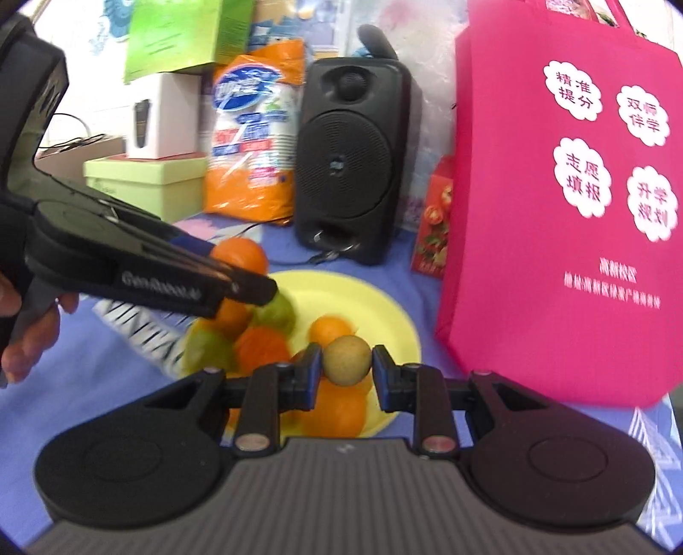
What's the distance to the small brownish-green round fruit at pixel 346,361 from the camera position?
124 millimetres or so.
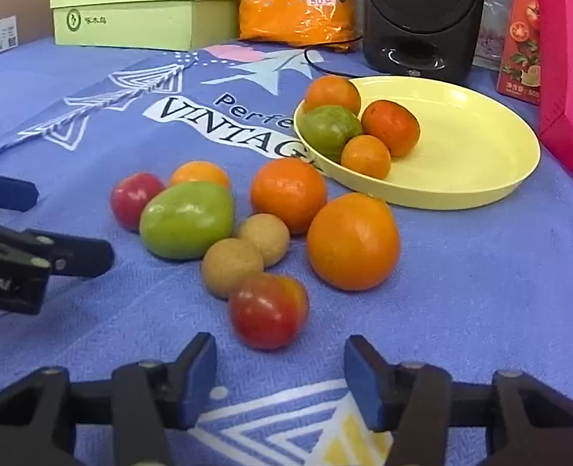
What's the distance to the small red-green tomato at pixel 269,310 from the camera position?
160 millimetres or so.
